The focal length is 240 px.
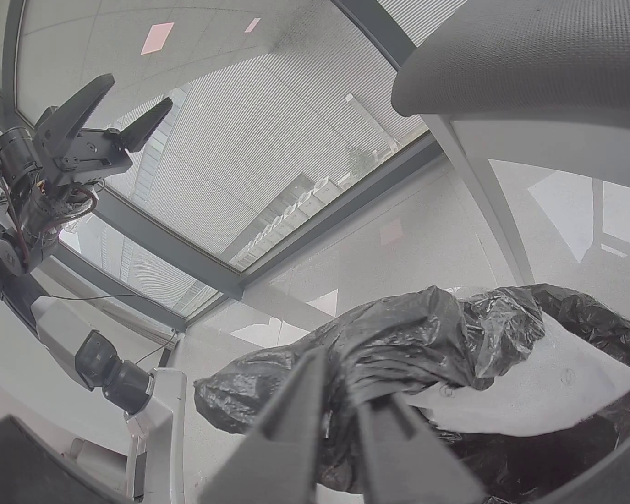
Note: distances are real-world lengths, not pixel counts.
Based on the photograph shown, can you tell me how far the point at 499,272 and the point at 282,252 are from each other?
963 mm

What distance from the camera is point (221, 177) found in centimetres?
97.1

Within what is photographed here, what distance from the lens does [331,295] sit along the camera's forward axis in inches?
31.51

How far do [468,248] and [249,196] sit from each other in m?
0.880

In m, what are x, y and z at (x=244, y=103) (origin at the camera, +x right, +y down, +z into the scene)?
(-0.257, -0.517, 0.734)

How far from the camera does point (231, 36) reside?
56.2 cm

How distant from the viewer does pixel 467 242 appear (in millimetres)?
496

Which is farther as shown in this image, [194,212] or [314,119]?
[194,212]

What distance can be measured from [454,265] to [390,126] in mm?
539

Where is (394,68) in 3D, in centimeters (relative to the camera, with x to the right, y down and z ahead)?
(24.1, -57.0, 59.0)

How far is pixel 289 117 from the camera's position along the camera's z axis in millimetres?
763

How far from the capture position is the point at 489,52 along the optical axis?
66 mm

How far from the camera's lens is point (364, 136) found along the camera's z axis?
0.784 metres

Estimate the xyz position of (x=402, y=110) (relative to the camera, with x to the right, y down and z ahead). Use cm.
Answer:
(6.2, -10.1, 14.6)

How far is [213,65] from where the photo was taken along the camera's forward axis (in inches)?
25.66

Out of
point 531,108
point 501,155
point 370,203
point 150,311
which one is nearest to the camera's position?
point 531,108

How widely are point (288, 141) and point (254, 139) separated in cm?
13.5

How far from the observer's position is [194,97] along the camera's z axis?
72.0 centimetres

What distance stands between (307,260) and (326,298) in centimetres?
27.7

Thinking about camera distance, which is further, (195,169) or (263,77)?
(195,169)

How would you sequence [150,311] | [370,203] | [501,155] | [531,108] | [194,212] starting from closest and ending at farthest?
1. [531,108]
2. [501,155]
3. [370,203]
4. [194,212]
5. [150,311]

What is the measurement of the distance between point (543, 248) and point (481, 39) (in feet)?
1.540
